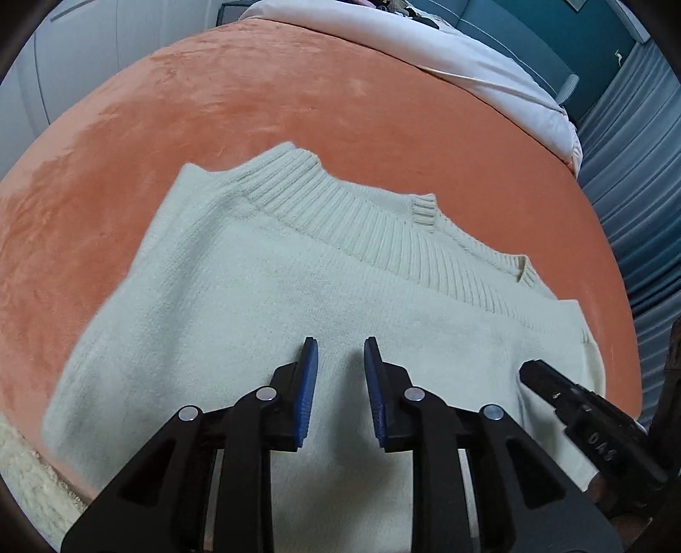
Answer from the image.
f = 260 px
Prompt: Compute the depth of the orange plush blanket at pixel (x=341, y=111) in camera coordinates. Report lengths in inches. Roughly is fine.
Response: Somewhere near 12 in.

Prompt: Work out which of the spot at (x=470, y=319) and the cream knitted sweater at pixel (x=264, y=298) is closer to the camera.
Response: The cream knitted sweater at pixel (x=264, y=298) is closer.

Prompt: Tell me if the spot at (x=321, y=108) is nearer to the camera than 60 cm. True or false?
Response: true

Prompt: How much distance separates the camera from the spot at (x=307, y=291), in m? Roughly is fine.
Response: Its depth is about 0.14 m.

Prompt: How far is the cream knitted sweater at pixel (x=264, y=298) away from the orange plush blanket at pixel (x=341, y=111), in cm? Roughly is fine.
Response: Just about 28 cm.

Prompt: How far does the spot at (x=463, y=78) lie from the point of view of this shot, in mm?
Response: I'd say 641 mm.

